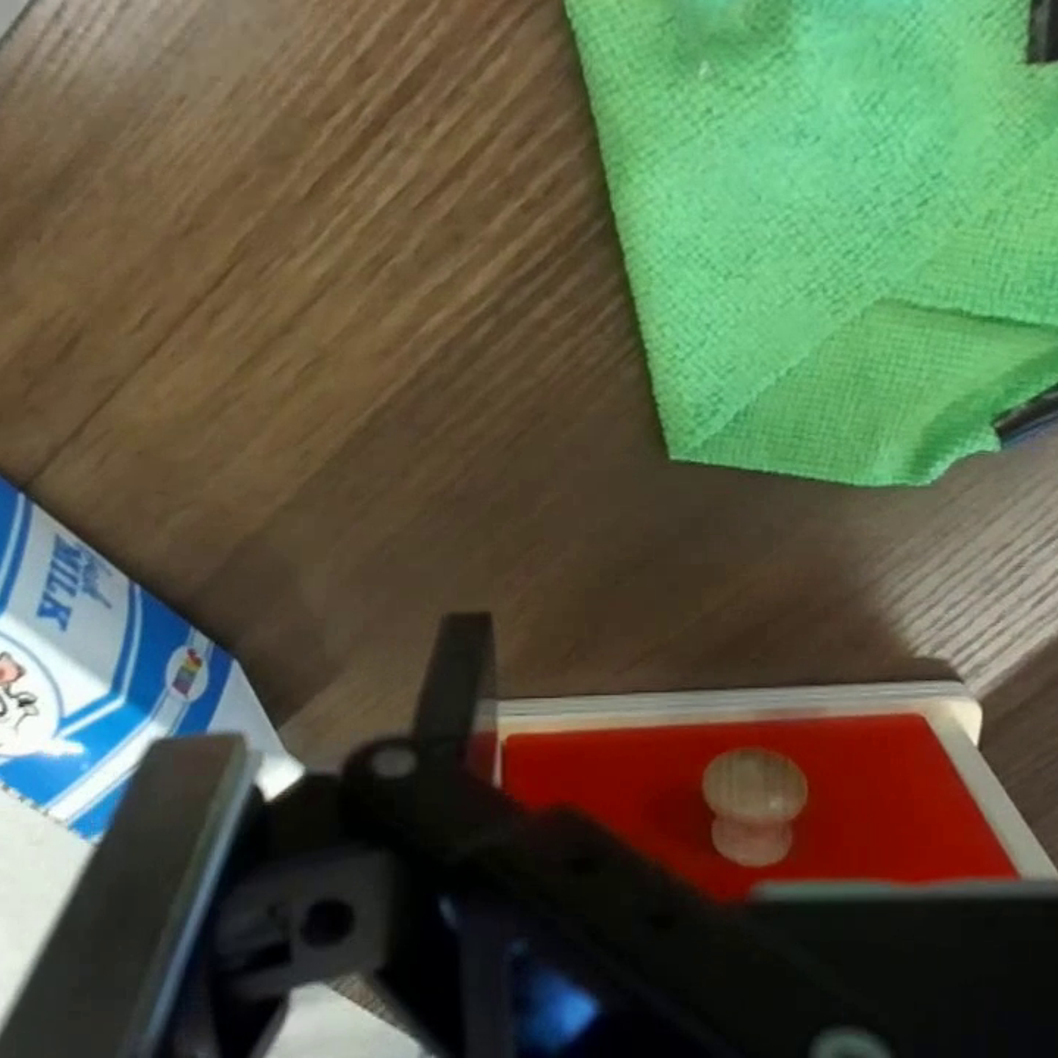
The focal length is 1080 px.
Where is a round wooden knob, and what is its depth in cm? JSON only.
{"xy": [756, 788], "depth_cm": 24.7}
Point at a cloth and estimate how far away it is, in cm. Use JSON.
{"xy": [905, 244], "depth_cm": 24.3}
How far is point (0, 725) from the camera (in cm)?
24.1
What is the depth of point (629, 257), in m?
0.243
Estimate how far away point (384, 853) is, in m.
0.107
